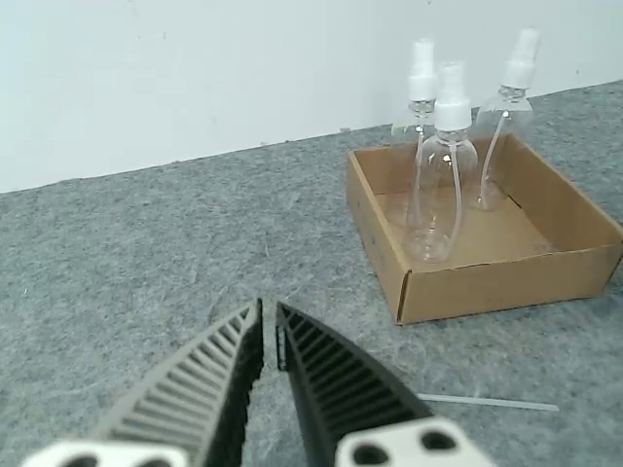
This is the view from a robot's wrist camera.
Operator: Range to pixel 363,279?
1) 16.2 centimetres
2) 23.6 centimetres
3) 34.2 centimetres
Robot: 3
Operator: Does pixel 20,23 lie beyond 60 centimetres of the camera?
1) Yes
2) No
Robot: 2
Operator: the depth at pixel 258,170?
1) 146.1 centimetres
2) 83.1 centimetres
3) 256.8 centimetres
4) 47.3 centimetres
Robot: 4
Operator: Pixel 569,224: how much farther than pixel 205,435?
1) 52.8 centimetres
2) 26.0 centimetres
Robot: 2
